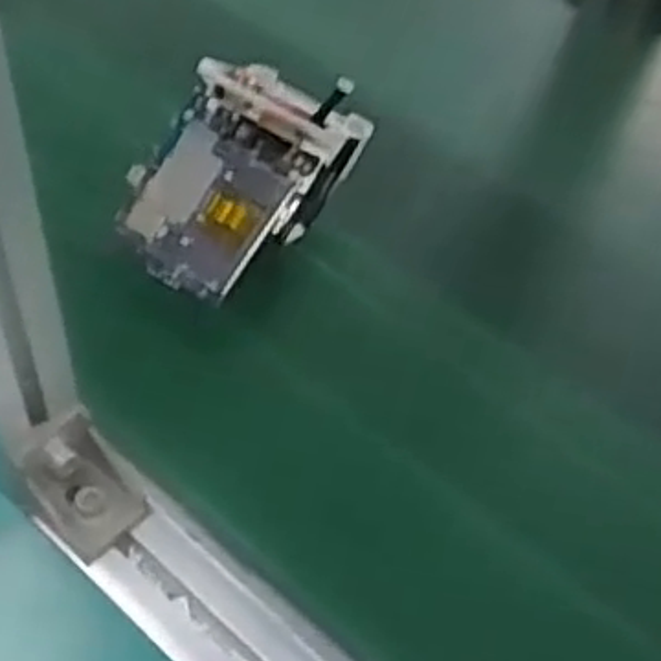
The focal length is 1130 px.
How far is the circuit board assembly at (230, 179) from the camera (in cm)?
52.0
